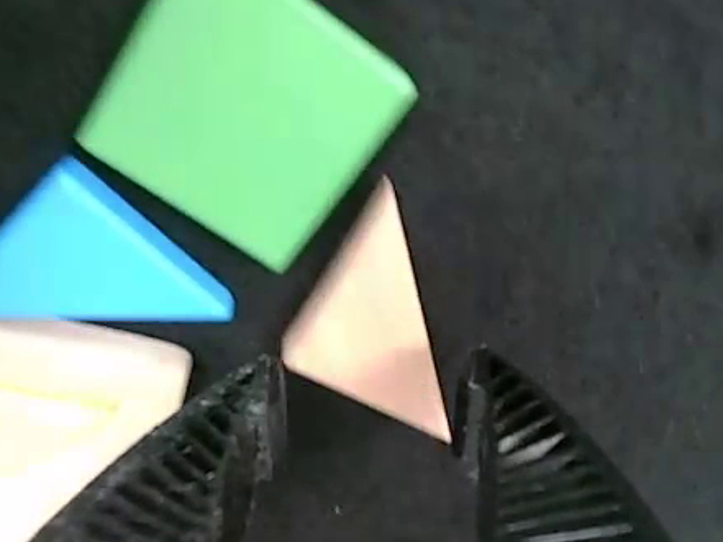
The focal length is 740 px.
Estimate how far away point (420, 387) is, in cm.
14.9
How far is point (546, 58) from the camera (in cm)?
12.7
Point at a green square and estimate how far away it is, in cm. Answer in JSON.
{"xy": [246, 90], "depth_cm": 11.5}
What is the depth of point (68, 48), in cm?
12.0
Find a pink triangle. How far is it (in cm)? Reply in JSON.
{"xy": [368, 331], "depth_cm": 14.3}
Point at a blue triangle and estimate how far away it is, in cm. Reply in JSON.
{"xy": [81, 254], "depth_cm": 12.6}
